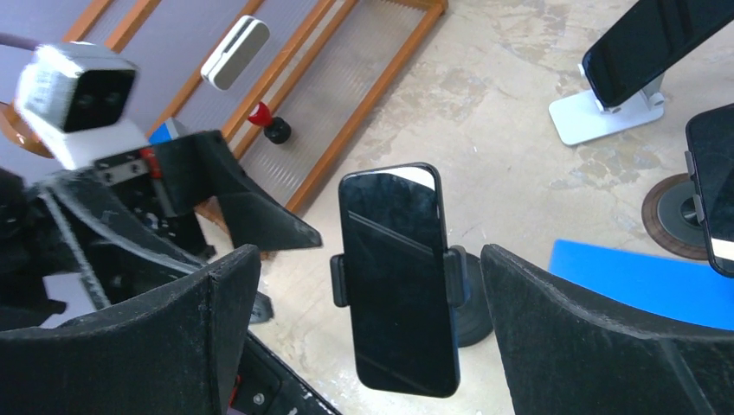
Input: If a vertical line through the gripper splits the frame and I delete the piece lacking the black phone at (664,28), is it the right or left piece that gets deleted?
Output: Left.
Input: If the camera were level and pointing due north, would the black phone be toward the west or east?
Output: East.
Input: Would tapping the white stand at (587,121) from the right move it closer to the middle of the image?
Output: Yes.
